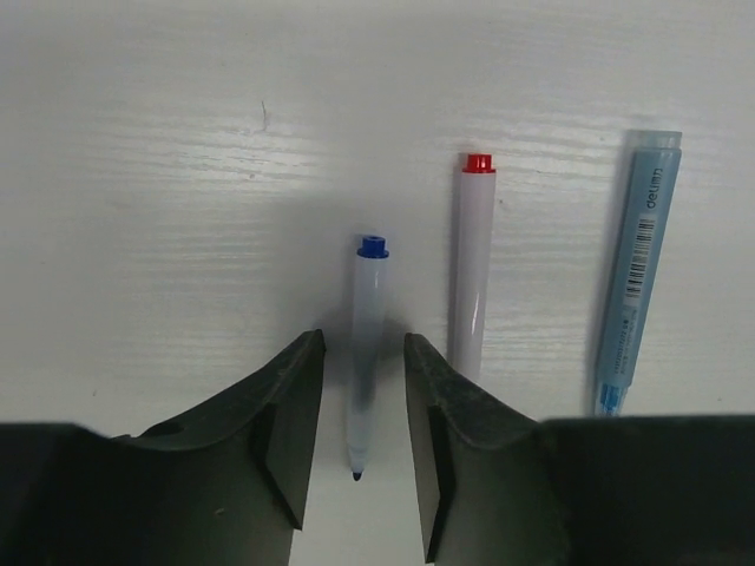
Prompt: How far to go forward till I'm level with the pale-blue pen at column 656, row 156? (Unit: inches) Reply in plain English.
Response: Something like 1.2 in.

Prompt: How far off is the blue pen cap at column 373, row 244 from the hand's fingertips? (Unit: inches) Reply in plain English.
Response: I'd put it at 1.3 in.

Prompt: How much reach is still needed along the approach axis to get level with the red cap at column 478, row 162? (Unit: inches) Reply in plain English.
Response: About 1.1 in.

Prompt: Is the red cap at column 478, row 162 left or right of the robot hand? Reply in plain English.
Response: The answer is right.

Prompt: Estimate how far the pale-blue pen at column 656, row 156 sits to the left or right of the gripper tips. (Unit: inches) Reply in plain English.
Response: 3.3 in to the right or so.

